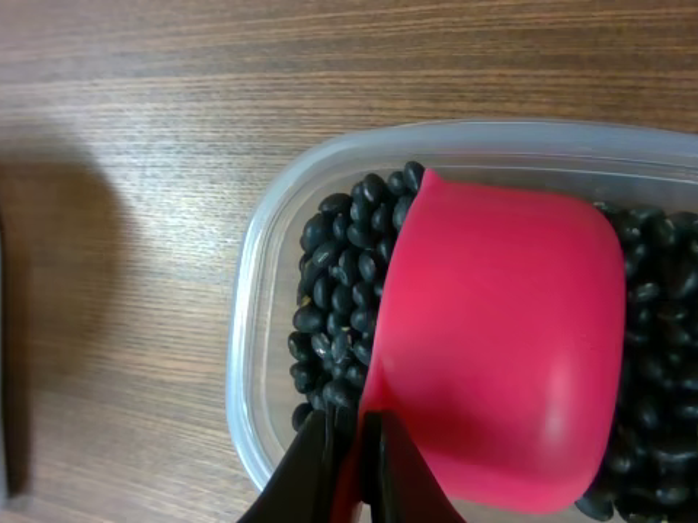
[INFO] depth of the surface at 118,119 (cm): 24.3
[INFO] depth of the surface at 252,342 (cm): 22.4
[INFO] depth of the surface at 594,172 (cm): 17.4
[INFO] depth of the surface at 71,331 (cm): 25.7
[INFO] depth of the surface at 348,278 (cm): 15.9
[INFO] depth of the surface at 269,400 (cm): 22.2
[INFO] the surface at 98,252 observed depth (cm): 25.0
